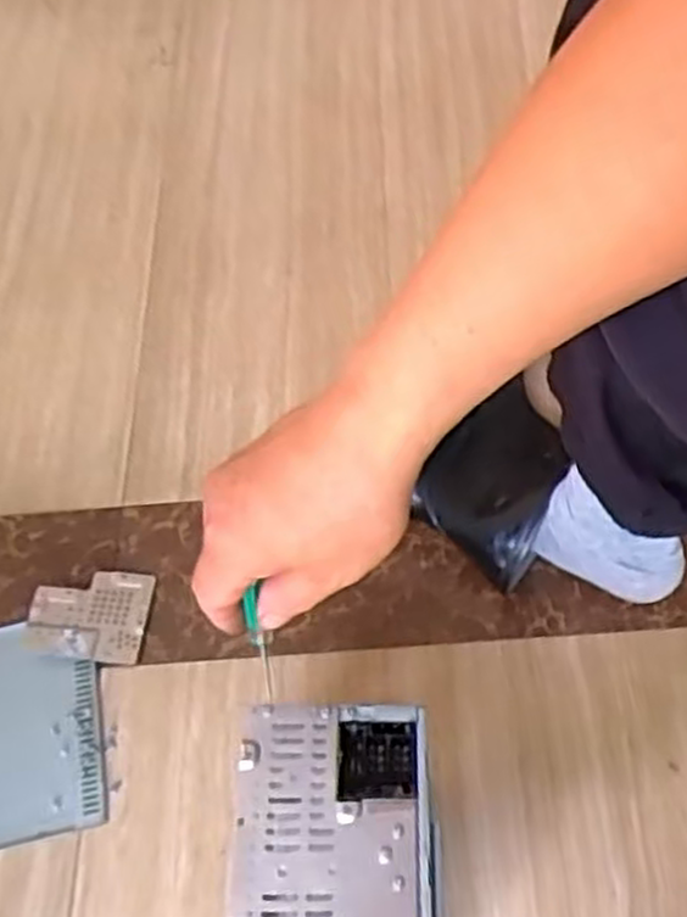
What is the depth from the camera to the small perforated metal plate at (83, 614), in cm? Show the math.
Edge pixels: (27, 619), (148, 619)
Actual size parallel to the image plane: about 9.8 cm
Size in the image = 148 - 27 = 121 px
Focal length: about 930 px
Depth = focal length * actual size / size in the image = 930 * 9.8 / 121 = 75.3 cm
